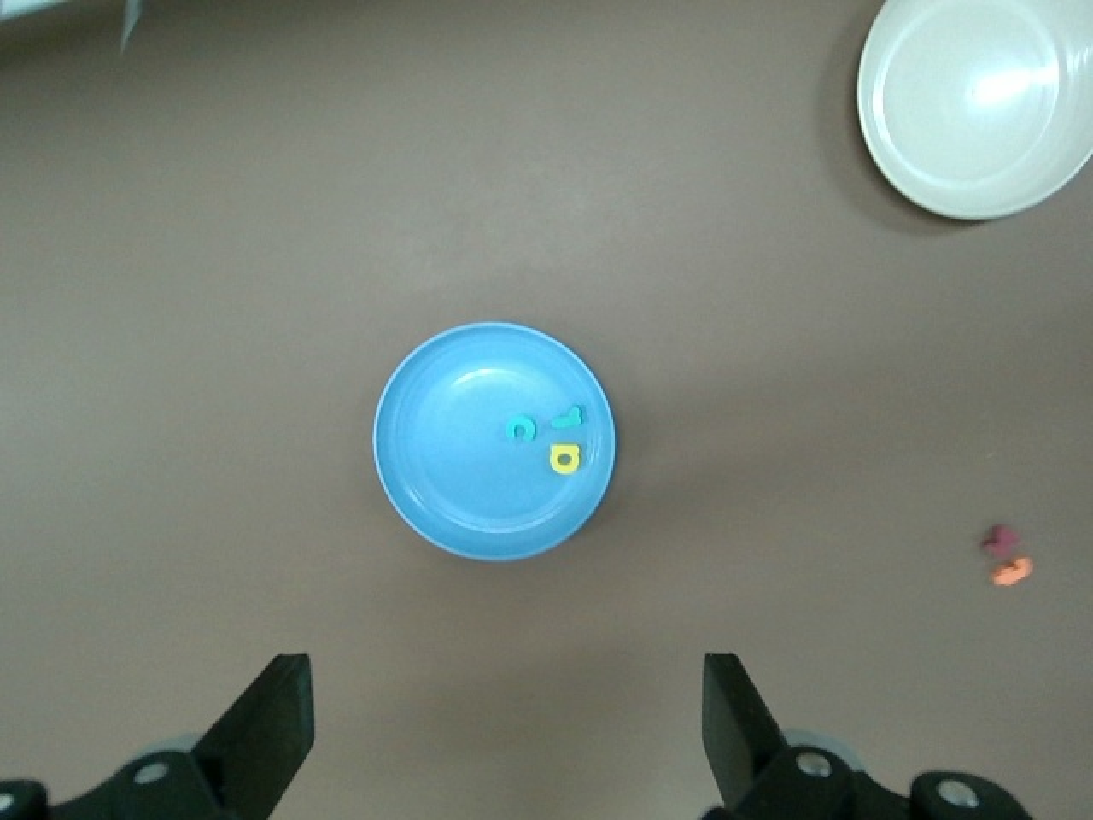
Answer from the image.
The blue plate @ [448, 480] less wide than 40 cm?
Yes
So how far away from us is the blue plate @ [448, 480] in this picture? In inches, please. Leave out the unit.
22.2
